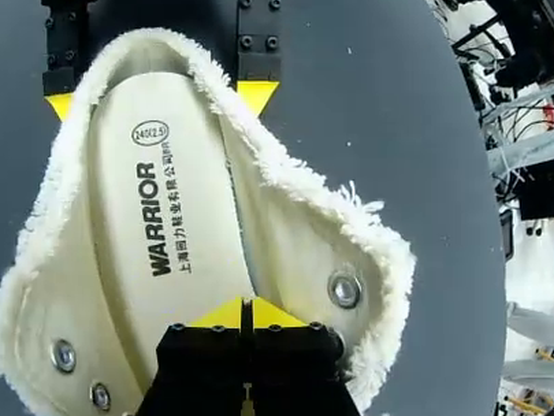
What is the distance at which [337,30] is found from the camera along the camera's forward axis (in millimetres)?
183

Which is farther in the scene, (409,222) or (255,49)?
(409,222)

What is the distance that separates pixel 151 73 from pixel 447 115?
9.01 inches

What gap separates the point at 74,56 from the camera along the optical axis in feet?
0.328

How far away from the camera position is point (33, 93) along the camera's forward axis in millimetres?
119

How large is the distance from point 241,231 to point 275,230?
0.027 metres

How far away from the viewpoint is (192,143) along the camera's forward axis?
122 mm

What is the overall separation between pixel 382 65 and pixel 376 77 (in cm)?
1.5

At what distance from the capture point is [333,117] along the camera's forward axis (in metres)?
0.174

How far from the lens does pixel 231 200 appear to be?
12.4 centimetres

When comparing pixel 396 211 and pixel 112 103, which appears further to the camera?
pixel 396 211

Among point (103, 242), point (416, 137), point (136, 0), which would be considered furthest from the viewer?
point (416, 137)

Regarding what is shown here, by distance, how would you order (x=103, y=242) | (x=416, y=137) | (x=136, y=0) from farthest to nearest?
(x=416, y=137) → (x=136, y=0) → (x=103, y=242)

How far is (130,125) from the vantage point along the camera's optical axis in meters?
0.113

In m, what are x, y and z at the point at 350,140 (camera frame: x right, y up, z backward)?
(0.047, 0.042, -0.176)

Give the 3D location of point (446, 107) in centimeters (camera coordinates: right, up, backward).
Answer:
(15.1, 8.5, -21.1)

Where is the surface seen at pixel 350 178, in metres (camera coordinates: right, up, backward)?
(0.046, 0.018, -0.174)

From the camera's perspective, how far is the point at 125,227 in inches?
4.35

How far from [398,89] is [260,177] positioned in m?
0.160

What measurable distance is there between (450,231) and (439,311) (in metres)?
0.062

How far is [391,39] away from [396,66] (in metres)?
0.030

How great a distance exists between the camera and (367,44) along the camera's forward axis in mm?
190

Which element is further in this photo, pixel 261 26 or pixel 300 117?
pixel 300 117
